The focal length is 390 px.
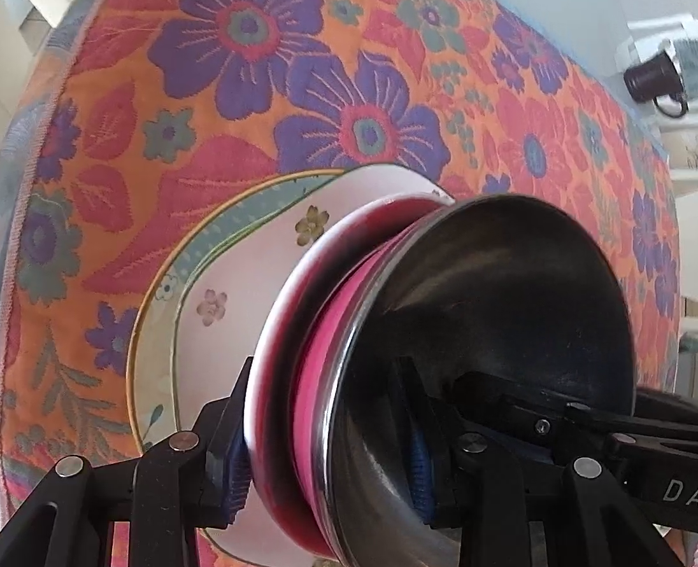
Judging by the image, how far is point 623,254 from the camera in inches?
13.79

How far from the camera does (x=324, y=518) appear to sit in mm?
69

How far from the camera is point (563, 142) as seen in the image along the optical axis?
12.08 inches

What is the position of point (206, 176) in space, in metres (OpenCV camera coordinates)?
(-0.068, -0.051, 0.172)

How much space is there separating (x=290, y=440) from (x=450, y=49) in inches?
11.20

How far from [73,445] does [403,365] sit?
153mm

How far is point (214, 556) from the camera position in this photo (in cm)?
16.1

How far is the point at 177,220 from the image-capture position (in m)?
0.17

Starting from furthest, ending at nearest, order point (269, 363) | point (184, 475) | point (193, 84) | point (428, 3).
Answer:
point (428, 3) → point (193, 84) → point (269, 363) → point (184, 475)

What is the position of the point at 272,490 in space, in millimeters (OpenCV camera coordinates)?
(-18, 52, 86)

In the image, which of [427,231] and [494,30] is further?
[494,30]

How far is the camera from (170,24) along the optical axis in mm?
162

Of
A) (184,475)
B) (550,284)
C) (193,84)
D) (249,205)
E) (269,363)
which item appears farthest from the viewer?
(193,84)

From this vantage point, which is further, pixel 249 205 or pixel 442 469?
pixel 249 205

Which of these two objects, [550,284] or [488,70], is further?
[488,70]

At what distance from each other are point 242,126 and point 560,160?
0.27m

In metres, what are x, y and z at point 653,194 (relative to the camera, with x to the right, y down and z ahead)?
(0.431, -0.118, 0.416)

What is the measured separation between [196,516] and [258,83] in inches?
7.73

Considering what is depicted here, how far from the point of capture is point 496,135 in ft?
0.87

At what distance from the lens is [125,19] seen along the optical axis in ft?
0.49

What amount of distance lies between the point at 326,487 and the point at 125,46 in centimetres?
21.3

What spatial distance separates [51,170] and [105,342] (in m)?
0.09

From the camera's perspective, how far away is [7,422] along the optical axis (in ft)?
0.40
